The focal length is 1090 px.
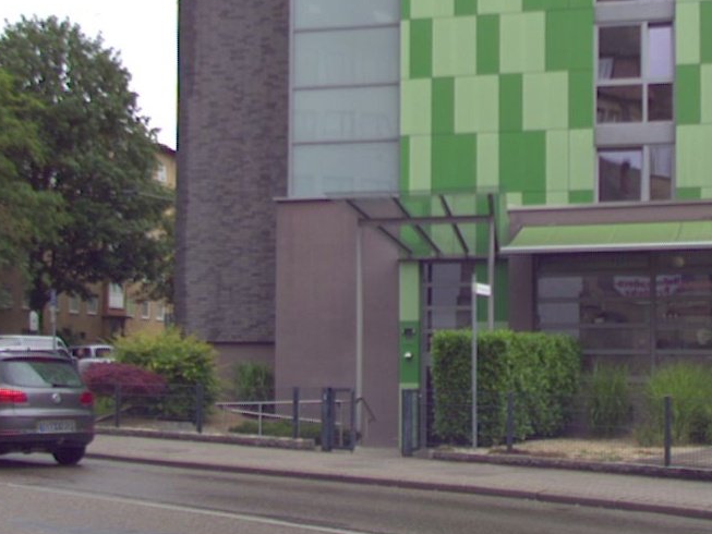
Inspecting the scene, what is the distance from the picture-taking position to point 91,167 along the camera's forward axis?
206ft

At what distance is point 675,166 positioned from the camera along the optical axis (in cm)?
2286

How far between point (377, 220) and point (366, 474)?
1029 cm

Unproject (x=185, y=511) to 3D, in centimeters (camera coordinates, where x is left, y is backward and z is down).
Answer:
(172, -1111, 244)

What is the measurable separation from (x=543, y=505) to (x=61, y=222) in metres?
50.4

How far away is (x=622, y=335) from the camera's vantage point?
20738 millimetres

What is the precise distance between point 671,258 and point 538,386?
430 centimetres

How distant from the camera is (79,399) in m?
15.0

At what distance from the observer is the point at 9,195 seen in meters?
55.2

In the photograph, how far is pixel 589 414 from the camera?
18.9 meters

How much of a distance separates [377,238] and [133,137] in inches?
1782

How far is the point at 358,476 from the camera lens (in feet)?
47.9

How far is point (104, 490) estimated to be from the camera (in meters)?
13.2

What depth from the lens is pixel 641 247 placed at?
61.5 feet

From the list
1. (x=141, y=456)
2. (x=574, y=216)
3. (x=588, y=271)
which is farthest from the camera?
(x=588, y=271)

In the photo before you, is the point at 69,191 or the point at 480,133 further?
the point at 69,191

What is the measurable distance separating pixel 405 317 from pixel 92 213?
138 feet

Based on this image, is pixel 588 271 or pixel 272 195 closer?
pixel 588 271

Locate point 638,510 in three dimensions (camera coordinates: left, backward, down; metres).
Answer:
(-3.02, -11.37, 2.53)

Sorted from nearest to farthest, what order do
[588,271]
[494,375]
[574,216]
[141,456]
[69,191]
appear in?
1. [494,375]
2. [141,456]
3. [574,216]
4. [588,271]
5. [69,191]

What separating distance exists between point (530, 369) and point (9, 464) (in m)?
8.34

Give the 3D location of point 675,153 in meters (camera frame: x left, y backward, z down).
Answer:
(-6.78, -22.87, -2.35)

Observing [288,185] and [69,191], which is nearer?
[288,185]
